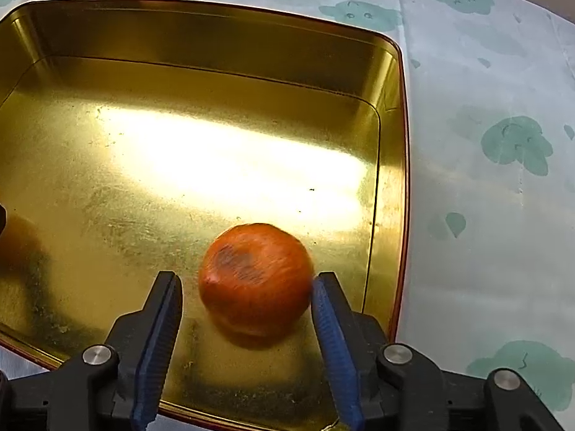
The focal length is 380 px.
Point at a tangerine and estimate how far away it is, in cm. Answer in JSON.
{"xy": [256, 272], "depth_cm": 11.9}
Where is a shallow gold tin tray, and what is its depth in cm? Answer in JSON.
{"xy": [136, 129], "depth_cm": 20.0}
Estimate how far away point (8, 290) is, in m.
0.151
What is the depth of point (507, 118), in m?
0.207
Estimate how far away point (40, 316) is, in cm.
14.5
